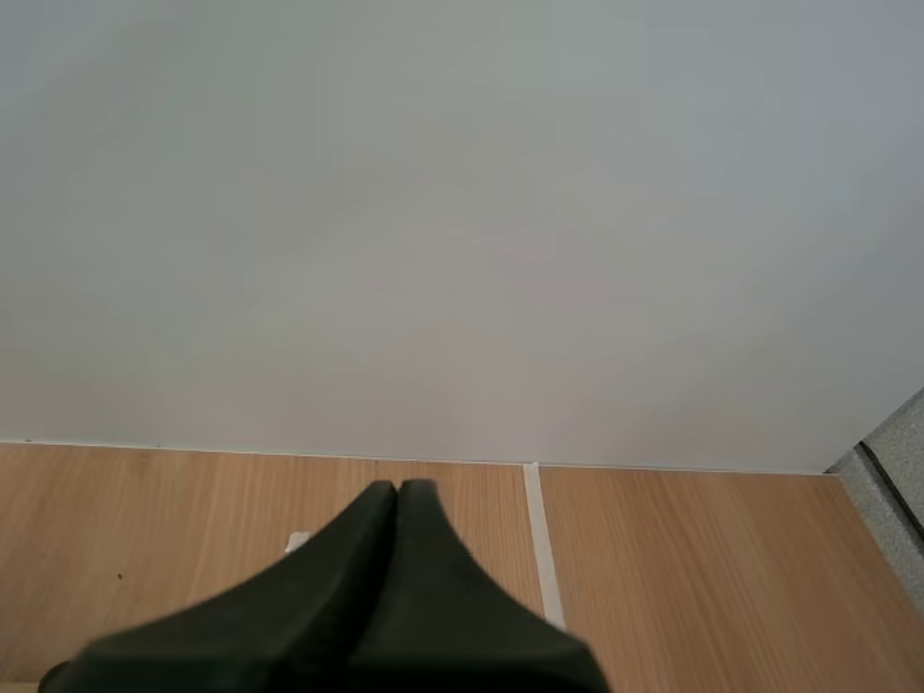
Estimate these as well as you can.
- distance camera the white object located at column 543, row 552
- Somewhere near 38.3cm.
